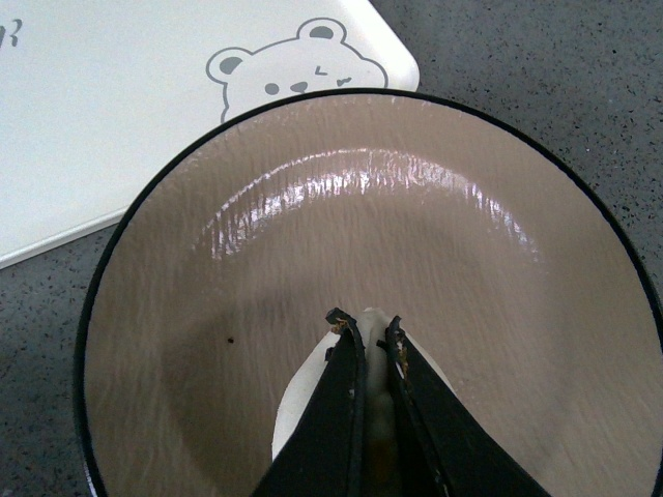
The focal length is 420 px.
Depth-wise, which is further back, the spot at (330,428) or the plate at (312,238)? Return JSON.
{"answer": "plate at (312,238)"}
